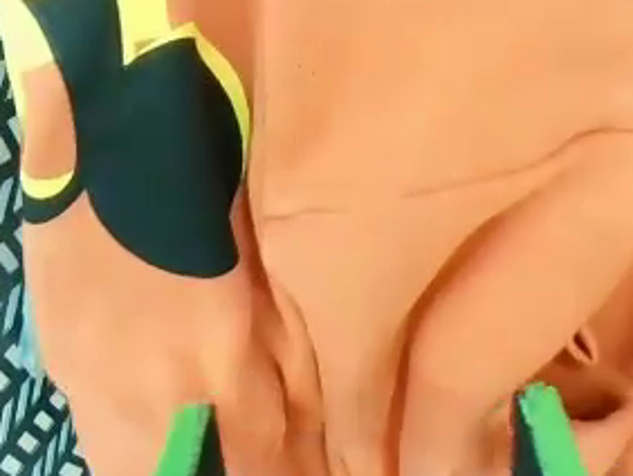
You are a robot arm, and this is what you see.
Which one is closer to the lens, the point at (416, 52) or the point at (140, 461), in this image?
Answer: the point at (416, 52)
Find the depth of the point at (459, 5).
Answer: approx. 5.5 inches
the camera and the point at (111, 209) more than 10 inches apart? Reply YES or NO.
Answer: NO
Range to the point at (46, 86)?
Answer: approx. 5.8 inches
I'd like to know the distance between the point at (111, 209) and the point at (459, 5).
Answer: approx. 3.0 inches
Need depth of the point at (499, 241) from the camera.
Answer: approx. 5.8 inches
